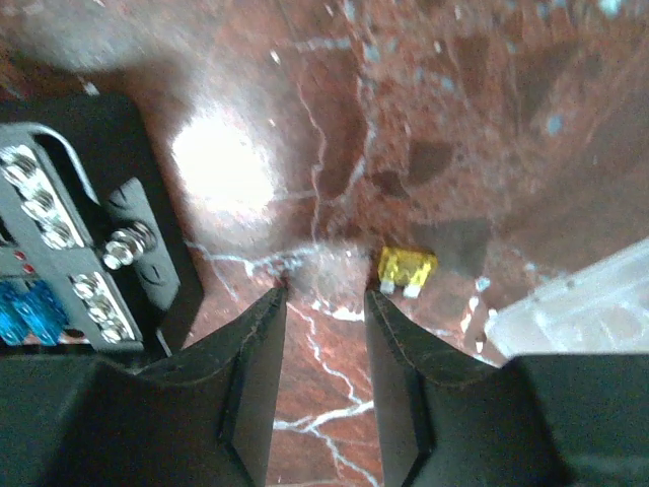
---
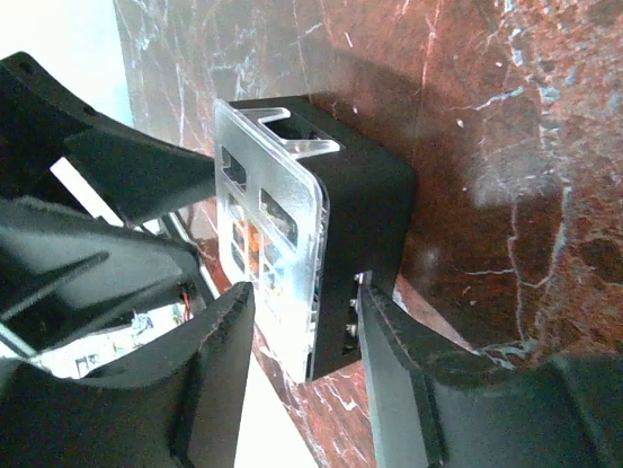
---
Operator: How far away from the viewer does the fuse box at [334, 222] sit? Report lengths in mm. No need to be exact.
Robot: 125mm.
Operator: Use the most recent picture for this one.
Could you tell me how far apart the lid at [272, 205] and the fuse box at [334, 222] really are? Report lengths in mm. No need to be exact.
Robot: 32mm.
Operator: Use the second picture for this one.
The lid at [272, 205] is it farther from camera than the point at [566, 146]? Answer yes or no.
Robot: Yes.
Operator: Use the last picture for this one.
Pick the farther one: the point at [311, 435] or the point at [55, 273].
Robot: The point at [311, 435].
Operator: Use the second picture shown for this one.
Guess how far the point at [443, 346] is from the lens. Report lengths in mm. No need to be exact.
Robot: 89mm.
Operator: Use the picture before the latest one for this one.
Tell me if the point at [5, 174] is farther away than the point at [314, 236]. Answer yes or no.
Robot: No.
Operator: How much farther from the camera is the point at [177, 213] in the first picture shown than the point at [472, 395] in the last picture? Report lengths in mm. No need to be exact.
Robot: 91mm.
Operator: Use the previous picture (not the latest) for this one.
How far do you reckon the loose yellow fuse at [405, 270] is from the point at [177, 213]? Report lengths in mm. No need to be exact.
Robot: 81mm.
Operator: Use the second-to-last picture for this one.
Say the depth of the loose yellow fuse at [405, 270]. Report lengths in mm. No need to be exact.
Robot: 140mm.
